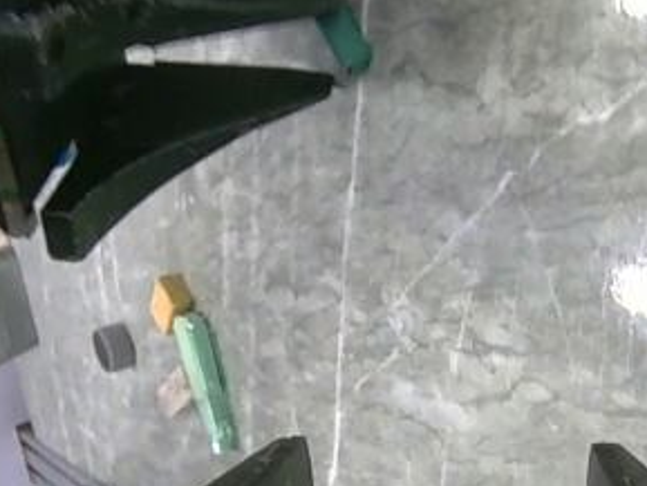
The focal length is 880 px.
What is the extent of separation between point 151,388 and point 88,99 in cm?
33.7

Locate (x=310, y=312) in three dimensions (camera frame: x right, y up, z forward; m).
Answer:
(-0.006, -0.033, 0.417)

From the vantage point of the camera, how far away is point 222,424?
1.702 ft

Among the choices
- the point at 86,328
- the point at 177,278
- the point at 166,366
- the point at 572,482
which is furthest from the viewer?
the point at 86,328

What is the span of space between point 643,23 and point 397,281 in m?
0.152

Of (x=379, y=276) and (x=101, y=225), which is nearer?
(x=101, y=225)

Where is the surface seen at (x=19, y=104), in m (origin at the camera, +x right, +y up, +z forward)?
(-0.086, 0.039, 0.278)

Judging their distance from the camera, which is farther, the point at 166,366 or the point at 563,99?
the point at 166,366

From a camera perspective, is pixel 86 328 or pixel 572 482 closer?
pixel 572 482

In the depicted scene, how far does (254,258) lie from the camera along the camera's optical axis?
451 millimetres

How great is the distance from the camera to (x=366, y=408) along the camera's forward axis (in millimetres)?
394

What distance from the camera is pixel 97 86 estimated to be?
1.082 feet

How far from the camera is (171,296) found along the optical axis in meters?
0.525

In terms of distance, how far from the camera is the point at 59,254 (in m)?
0.305

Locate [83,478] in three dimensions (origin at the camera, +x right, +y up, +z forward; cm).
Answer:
(-22.1, -22.0, 84.5)

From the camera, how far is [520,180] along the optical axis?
0.283 m

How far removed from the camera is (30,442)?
3.234ft

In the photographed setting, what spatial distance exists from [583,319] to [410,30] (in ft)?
0.387

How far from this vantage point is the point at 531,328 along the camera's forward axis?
0.291 m

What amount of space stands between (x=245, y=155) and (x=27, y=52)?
17.8cm

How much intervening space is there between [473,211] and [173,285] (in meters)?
0.264

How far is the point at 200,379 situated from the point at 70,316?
0.263 meters

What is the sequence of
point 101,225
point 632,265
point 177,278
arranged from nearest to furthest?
1. point 632,265
2. point 101,225
3. point 177,278
